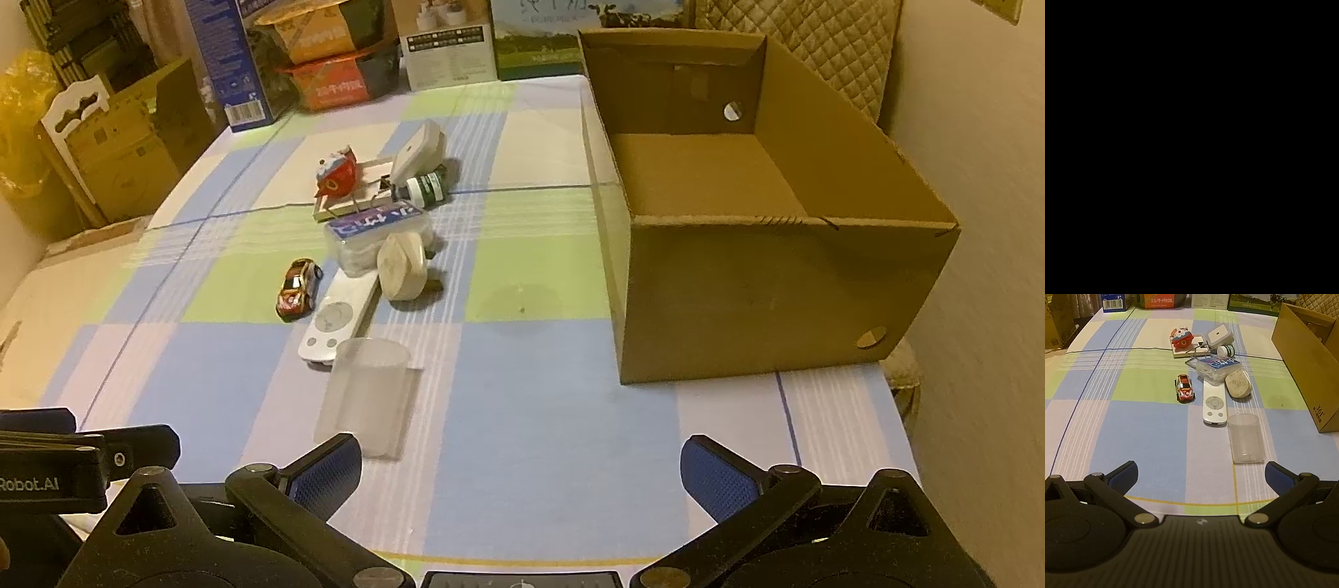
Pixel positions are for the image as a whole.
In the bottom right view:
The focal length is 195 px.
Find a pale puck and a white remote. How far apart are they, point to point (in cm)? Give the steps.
Pale puck: at (1238, 384), depth ≈ 35.1 cm
White remote: at (1215, 404), depth ≈ 33.3 cm
Gap across the image ≈ 5.8 cm
Depth gap = 35.1 - 33.3 = 1.8 cm
Straight-line distance = √(gap across the image² + depth gap²) = √(5.8² + 1.8²) = 6.1 cm
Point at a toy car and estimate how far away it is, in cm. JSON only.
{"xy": [1184, 387], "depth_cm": 34.7}
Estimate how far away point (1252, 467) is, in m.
0.283
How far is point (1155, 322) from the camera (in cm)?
52.7
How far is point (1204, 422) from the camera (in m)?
0.327
